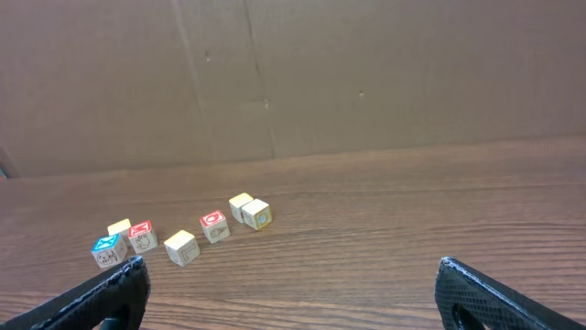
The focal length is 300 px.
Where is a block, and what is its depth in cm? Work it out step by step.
Location: (181, 247)
Endpoints: (169, 257), (195, 239)
Apparent span = sqrt((195 - 169)**2 + (257 - 239)**2) = 32 px
Real span ~ 4.0 cm
Distance = focal length * real span / apparent span = 300 * 4.0 / 32 = 37.5 cm
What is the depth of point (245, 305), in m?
0.311
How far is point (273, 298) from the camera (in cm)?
31.6
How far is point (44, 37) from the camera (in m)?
0.646
